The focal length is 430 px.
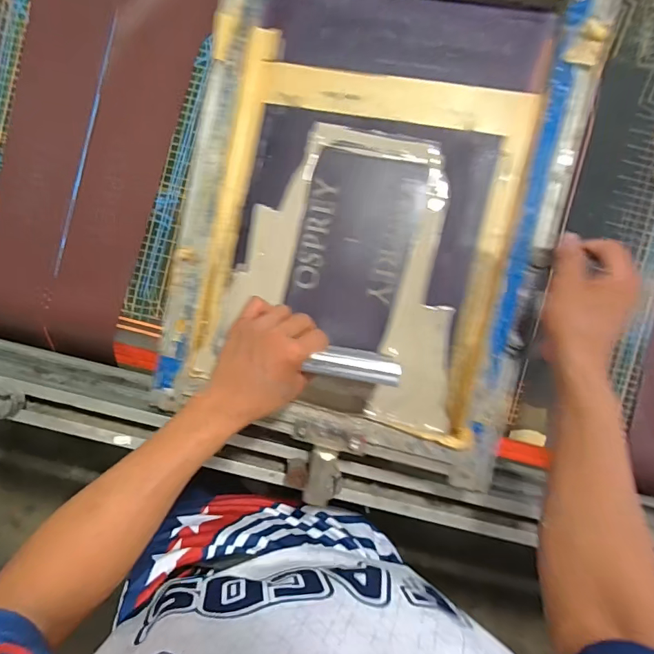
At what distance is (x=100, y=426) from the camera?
49.7cm

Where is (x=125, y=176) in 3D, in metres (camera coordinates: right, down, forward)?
(-0.246, -0.183, 0.503)

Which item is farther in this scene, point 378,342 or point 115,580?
point 378,342

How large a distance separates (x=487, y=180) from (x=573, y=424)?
263 millimetres

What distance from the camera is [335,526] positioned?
52.9 cm

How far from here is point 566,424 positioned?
0.389 meters

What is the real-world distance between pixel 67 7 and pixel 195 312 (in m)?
0.387

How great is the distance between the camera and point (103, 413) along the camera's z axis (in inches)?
19.50

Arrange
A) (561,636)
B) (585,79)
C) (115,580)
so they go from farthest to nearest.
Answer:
(585,79)
(561,636)
(115,580)

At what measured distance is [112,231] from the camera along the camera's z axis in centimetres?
50.3

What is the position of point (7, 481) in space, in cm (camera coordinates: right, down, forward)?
(-89.7, 43.5, 111.6)

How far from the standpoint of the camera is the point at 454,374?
495mm

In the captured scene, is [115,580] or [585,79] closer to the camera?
[115,580]

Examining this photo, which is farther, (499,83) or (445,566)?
(445,566)

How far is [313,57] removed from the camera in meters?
0.491

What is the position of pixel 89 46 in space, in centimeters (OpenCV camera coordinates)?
(-28.0, -32.9, 48.5)

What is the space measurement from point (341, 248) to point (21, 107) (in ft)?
1.369

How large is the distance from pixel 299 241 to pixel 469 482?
32.2cm

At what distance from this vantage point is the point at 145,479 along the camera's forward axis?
1.049 ft

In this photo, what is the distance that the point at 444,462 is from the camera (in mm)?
483

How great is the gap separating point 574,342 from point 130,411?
467mm

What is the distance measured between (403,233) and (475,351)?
0.493ft

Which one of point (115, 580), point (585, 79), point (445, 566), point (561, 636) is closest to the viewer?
point (115, 580)
